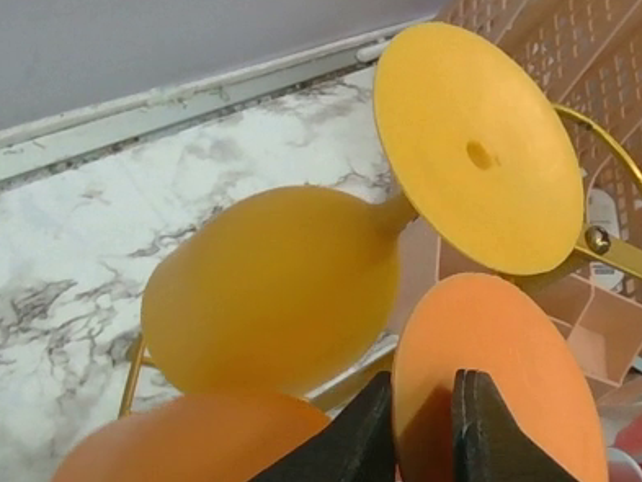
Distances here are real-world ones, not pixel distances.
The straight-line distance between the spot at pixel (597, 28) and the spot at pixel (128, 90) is 40.9 centimetres.
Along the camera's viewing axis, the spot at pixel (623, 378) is 62.1 centimetres out.
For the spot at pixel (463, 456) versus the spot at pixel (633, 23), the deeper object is the spot at pixel (633, 23).
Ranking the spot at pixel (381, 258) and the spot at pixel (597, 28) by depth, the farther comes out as the spot at pixel (597, 28).
